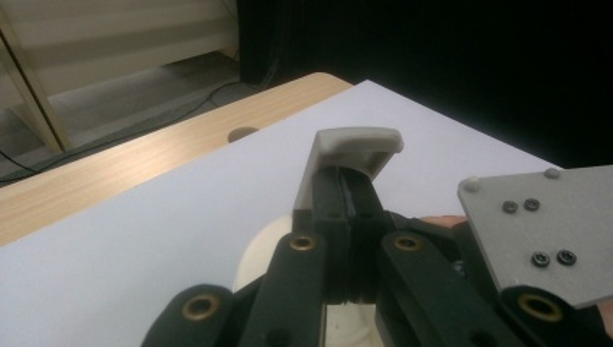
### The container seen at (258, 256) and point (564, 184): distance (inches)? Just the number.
4.6

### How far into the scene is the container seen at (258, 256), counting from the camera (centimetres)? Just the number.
13.1

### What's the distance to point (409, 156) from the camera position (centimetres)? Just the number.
38.7

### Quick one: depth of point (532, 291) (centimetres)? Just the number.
6.0

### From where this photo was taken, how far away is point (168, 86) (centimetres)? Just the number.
176.1

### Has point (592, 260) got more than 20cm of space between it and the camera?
no

